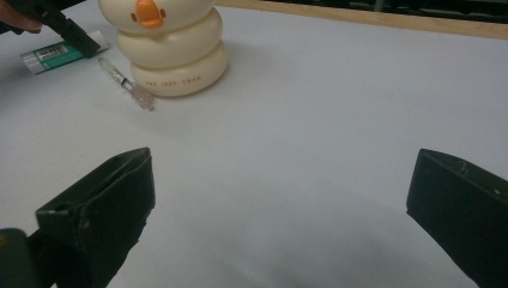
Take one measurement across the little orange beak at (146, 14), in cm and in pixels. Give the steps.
True span ~ 1.8 cm
Opposite edges: (137, 14), (161, 14)
Span in the image = 161 - 137 = 24 px
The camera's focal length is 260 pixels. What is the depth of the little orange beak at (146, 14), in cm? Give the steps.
Distance = focal length * true span / span in the image = 260 * 1.8 / 24 = 19.5 cm
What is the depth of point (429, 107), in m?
0.222
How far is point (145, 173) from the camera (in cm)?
7.7
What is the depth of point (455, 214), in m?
0.071
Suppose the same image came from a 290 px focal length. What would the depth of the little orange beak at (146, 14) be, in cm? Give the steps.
Distance = focal length * true span / span in the image = 290 * 1.8 / 24 = 21.8 cm
